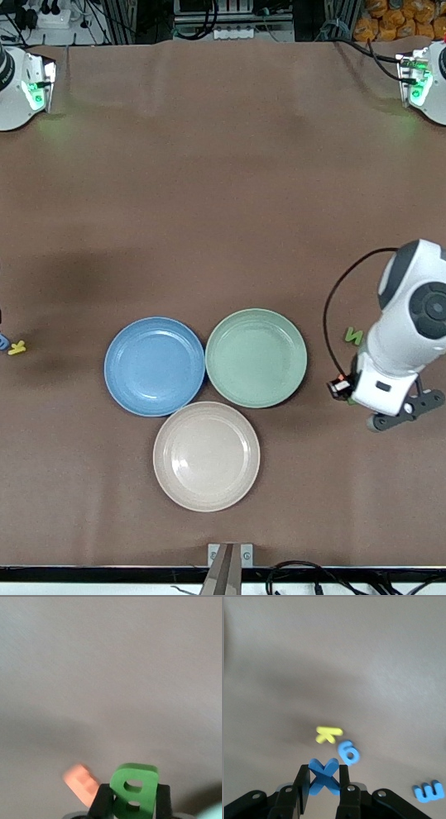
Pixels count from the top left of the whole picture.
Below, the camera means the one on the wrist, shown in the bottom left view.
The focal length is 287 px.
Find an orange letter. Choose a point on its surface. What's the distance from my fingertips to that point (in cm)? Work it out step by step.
Where the fingertips would meet: at (134, 809), depth ≈ 16.4 cm
Orange letter: at (82, 783), depth ≈ 23.6 cm
Forward = object depth − fingertip depth = 23.6 − 16.4 = 7.2 cm
Right of the fingertips ≈ -4.7 cm
Down from the fingertips ≈ 0.6 cm
Distance = √(forward² + right² + down²) = √(7.2² + (-4.7)² + 0.6²) = 8.6 cm
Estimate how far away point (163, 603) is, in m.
0.24
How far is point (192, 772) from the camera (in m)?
0.25
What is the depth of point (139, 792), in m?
0.15
